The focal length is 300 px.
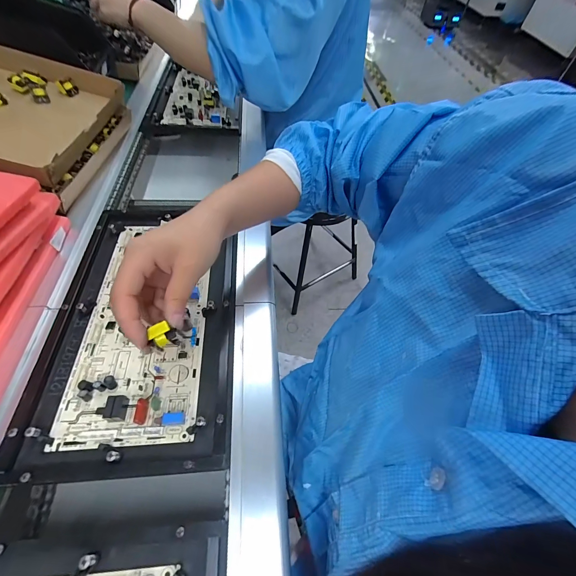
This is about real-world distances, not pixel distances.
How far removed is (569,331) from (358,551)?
18.1 centimetres

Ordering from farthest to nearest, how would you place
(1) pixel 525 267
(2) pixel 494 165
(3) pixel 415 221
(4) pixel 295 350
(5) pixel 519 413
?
(4) pixel 295 350
(3) pixel 415 221
(2) pixel 494 165
(1) pixel 525 267
(5) pixel 519 413

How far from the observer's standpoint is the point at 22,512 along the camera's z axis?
30.0 centimetres

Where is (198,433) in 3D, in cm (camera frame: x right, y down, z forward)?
(-8.6, 14.0, 28.5)

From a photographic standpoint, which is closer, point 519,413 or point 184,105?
point 519,413

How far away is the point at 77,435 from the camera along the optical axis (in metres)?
0.275

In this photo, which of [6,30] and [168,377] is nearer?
[168,377]

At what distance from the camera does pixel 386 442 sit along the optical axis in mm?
211

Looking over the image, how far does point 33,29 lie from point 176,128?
0.259m

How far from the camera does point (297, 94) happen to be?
1.913ft

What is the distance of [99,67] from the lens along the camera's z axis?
61.1 cm

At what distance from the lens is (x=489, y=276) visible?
0.172 metres

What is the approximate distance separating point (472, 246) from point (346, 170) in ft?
0.530

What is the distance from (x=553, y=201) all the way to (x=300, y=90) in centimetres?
55.9

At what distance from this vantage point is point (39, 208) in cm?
34.7

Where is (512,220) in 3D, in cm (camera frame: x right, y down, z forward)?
(13.0, -3.9, 17.3)

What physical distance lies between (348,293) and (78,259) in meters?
1.070

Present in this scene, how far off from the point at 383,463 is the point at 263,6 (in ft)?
2.081

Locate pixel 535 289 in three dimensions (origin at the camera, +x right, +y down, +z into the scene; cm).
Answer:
(12.8, 0.1, 15.5)

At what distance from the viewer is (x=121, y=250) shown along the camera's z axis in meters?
0.407

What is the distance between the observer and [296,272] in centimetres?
135.2

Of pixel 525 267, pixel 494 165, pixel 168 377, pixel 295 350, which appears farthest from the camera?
pixel 295 350
